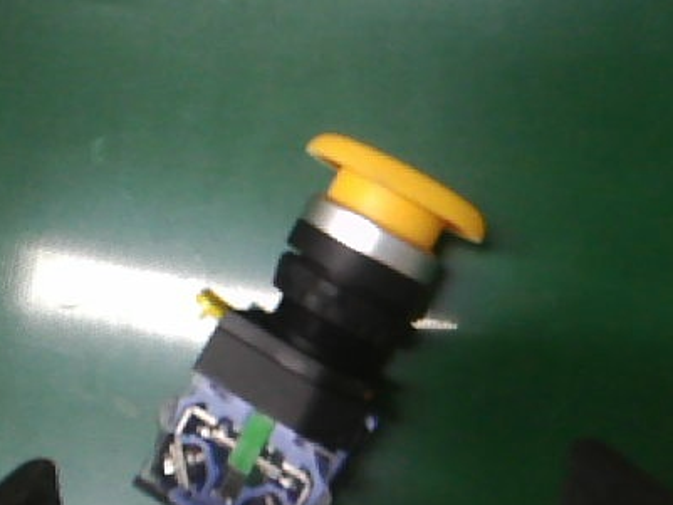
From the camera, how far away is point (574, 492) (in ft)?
0.363

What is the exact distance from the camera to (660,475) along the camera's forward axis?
0.168 meters

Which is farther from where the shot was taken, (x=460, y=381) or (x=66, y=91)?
(x=66, y=91)

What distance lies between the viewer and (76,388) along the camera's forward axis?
18.7 centimetres

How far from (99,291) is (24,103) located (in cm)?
5.0

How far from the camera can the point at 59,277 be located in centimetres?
19.1

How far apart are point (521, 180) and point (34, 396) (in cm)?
12.0

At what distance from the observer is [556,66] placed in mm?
183

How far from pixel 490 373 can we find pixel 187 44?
0.102m

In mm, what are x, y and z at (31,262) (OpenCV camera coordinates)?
(-72, 2, 192)

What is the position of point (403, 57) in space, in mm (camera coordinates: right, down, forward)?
(15, -43, 187)

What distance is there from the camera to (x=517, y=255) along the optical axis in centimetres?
17.8

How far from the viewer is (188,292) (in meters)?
0.186

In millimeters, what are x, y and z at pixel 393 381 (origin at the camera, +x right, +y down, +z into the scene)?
(12, 28, 178)

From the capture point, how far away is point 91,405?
0.610ft

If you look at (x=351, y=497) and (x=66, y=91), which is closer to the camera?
(x=351, y=497)

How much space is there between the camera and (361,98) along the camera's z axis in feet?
0.613

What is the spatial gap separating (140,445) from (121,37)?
0.313 feet

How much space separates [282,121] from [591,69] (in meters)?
0.068

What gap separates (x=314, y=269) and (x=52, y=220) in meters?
0.074
